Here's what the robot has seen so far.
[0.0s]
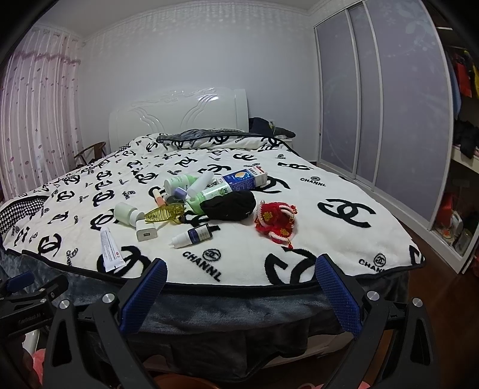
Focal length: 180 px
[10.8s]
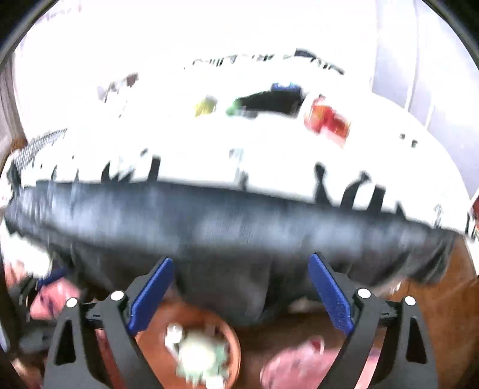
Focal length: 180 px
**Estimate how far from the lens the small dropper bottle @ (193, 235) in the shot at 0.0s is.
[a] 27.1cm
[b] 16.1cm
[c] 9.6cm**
a

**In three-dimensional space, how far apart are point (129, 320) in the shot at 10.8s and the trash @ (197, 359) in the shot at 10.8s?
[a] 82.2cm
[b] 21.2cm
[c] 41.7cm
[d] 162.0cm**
c

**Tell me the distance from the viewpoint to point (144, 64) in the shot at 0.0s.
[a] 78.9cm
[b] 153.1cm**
b

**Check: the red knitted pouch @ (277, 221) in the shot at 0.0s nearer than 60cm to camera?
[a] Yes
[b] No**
a

